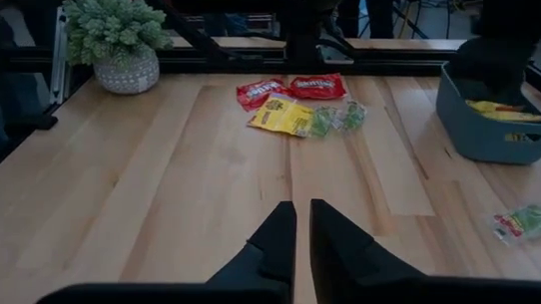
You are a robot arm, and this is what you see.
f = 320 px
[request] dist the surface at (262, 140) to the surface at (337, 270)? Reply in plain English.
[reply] ~33.4 centimeters
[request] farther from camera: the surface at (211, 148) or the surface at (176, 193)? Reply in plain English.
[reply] My answer is the surface at (211, 148).
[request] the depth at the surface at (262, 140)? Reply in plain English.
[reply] Approximately 39.9 centimeters.
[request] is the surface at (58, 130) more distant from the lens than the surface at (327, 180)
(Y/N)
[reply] Y.
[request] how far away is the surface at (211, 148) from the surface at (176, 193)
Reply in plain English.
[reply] Close to 8.2 centimeters.
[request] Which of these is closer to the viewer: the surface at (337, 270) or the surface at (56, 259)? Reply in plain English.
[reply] That's the surface at (337, 270).
